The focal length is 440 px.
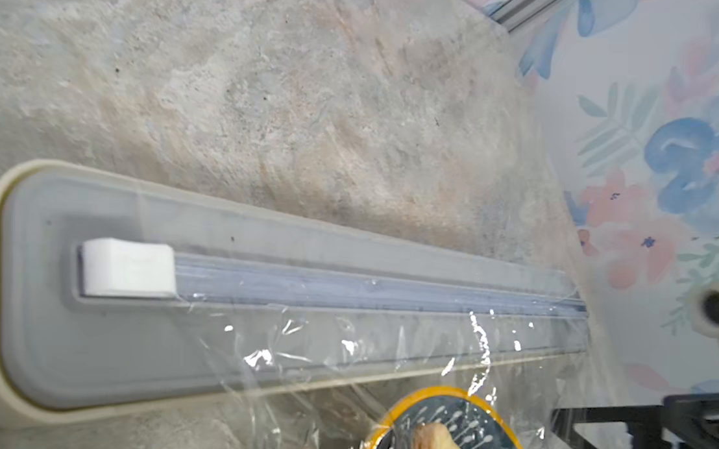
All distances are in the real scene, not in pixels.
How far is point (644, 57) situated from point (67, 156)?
2.310 ft

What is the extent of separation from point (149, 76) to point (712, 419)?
0.317 metres

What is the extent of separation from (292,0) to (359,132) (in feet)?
0.294

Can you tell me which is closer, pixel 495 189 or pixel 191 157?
pixel 191 157

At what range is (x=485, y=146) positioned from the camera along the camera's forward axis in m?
0.491

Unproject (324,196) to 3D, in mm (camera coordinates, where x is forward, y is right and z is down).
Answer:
(257, -22, -14)

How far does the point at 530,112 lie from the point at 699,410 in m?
0.451

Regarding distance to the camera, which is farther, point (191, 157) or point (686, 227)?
point (686, 227)

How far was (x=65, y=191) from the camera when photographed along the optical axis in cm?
8.5

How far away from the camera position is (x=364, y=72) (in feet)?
1.126

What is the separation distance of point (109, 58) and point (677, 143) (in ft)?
2.207

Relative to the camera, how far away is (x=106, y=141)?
15.7 cm

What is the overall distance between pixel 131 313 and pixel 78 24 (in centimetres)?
13.7

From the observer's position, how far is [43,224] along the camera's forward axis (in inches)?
3.09

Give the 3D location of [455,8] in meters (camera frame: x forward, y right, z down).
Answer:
(0.554, 0.094, -0.217)

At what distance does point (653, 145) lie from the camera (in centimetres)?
66.7

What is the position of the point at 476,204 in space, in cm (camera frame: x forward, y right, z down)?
(42.8, 9.6, -1.4)

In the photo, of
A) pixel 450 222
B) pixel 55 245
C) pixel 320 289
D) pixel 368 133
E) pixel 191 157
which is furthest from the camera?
pixel 450 222

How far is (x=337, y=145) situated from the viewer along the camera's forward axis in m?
0.284

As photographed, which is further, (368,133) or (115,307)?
(368,133)

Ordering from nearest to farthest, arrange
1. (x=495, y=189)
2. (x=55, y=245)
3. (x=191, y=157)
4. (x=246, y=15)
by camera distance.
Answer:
(x=55, y=245)
(x=191, y=157)
(x=246, y=15)
(x=495, y=189)

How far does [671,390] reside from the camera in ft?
2.153

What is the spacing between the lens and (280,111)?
0.819 ft
